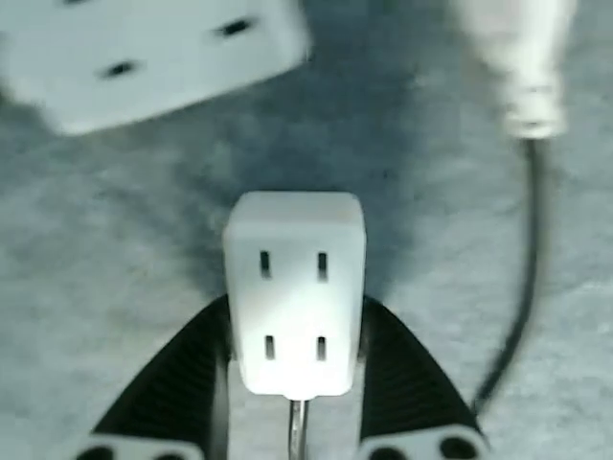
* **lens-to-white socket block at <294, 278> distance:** 0.096 m
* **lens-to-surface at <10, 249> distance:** 0.122 m
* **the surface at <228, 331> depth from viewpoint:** 0.108 m
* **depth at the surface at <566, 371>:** 0.137 m
